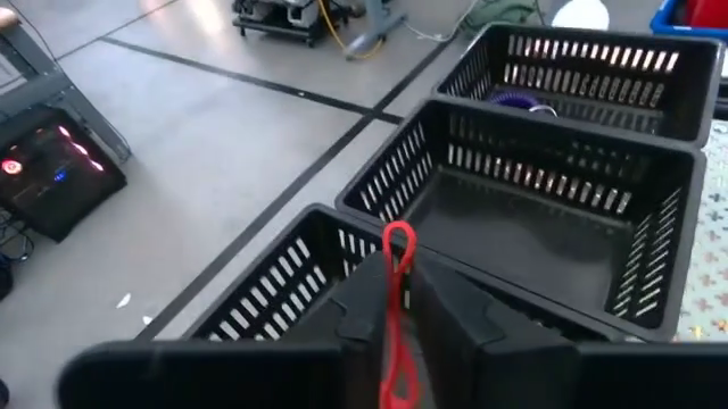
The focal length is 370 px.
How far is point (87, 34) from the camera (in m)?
3.702
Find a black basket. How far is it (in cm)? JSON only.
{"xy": [554, 203], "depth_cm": 24.4}
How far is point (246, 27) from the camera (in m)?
3.232
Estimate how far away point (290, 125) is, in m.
2.214
